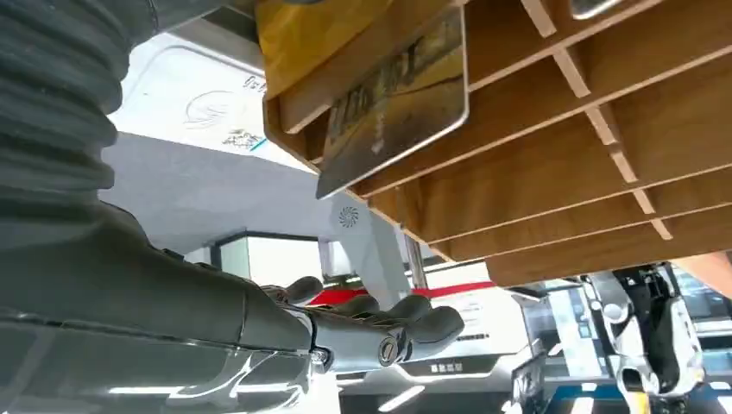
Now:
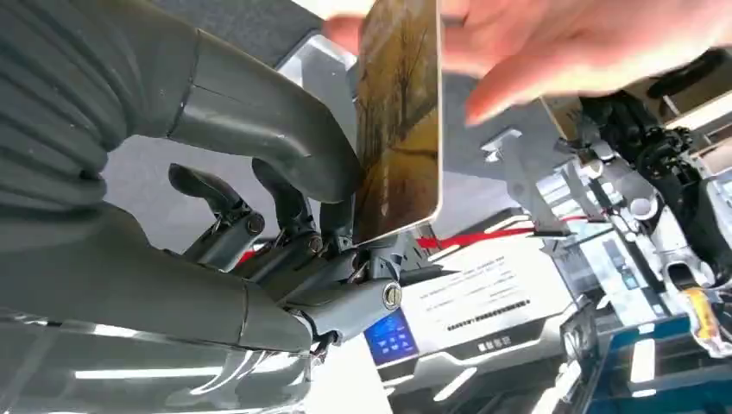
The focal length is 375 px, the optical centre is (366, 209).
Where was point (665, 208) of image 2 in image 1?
[633, 318]
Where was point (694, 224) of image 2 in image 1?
[654, 336]
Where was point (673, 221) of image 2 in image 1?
[637, 330]
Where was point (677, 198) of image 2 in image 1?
[645, 310]
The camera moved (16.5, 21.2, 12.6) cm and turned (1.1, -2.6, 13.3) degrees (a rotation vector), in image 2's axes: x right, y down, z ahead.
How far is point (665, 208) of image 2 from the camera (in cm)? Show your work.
Match in image 1: (633, 318)
Lens distortion: small
Without the rotation = (633, 318) rotated by (-1.1, 2.6, -13.3) degrees = (680, 261)
Parallax in y = 261 - 208 = 53 px
Pixels from centre = 261 - 209 = 52 px
Depth = (focal length × move down - pixels from centre × move ahead) / parallax = (375 × 21.2 - 52 × 12.6) / 53 = (7950 - 655.2) / 53 = 7294.8 / 53 = 137.6 cm
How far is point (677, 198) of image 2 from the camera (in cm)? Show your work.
Match in image 1: (645, 310)
Lens distortion: small
Without the rotation = (645, 310) rotated by (-1.1, 2.6, -13.3) degrees = (691, 250)
Parallax in y = 250 - 198 = 52 px
Pixels from centre = 250 - 209 = 41 px
Depth = (focal length × move down - pixels from centre × move ahead) / parallax = (375 × 21.2 - 41 × 12.6) / 52 = (7950 - 516.6) / 52 = 7433.4 / 52 = 142.9 cm
